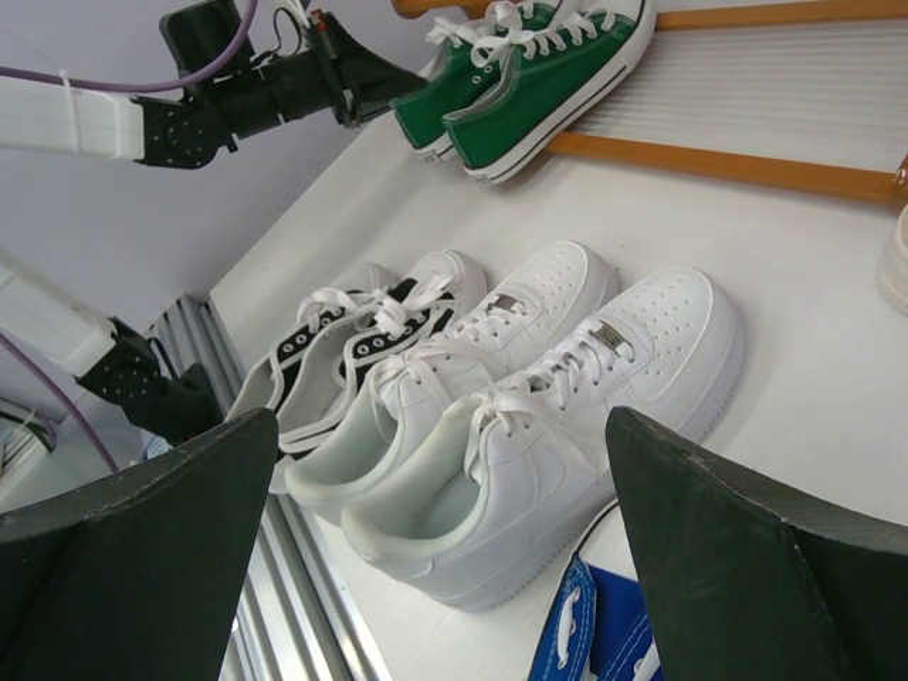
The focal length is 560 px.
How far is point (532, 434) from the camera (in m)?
0.304
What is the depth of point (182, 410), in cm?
62.5
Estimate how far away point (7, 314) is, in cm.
49.3
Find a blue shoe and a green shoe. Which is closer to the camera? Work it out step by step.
Blue shoe: at (598, 637), depth ≈ 28.1 cm
Green shoe: at (546, 85), depth ≈ 52.7 cm
Depths: 28.1 < 52.7
Closer: blue shoe
